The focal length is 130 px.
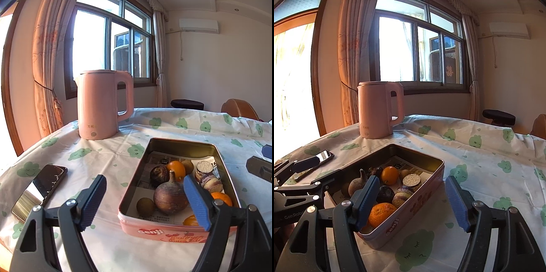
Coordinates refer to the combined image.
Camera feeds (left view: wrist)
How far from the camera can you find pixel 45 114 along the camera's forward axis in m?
0.723

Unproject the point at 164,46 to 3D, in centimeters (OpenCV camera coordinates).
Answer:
(50.4, -172.9, 196.2)

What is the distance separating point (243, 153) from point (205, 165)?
0.661 ft

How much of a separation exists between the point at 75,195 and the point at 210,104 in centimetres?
264.7

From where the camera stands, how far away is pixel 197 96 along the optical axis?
2269 millimetres

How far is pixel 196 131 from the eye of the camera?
15.86 inches

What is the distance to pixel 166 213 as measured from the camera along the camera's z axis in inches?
5.75

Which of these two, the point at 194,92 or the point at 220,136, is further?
the point at 194,92

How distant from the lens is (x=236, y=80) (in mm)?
1701

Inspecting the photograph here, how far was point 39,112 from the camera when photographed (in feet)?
2.300

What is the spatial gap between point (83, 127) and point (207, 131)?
41.6 centimetres

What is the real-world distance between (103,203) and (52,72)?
35.91 inches

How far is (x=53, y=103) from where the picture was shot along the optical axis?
2.463 ft

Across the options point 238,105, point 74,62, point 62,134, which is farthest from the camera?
point 238,105

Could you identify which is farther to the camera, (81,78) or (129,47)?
(129,47)

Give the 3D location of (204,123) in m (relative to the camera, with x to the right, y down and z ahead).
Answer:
(0.251, -0.047, 0.422)

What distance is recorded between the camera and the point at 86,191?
0.268ft
